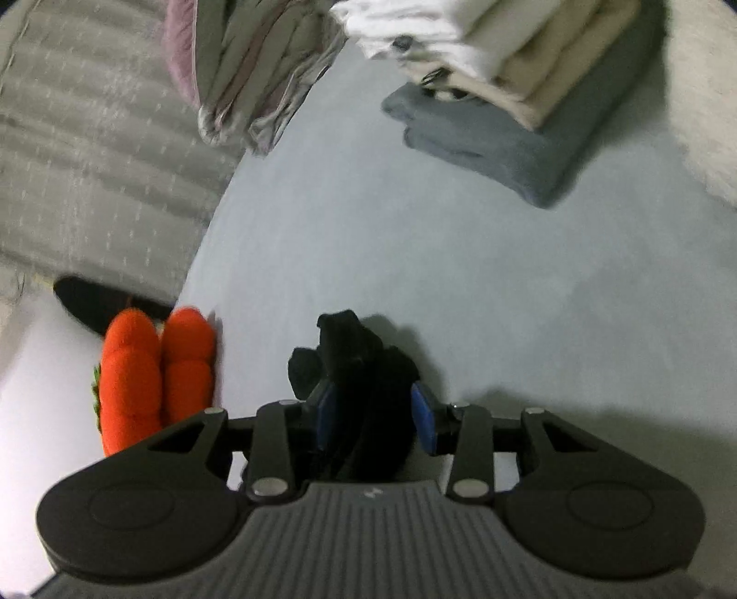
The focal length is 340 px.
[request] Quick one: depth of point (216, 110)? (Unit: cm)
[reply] Approx. 73.6 centimeters.
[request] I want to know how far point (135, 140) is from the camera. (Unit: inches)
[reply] Approx. 69.0 inches.
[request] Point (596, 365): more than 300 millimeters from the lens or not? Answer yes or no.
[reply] No.
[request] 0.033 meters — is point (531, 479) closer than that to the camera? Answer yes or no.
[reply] No.
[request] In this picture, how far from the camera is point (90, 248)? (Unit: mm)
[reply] Approx. 2035 millimeters.
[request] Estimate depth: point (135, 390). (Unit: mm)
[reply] Approx. 505 millimeters.
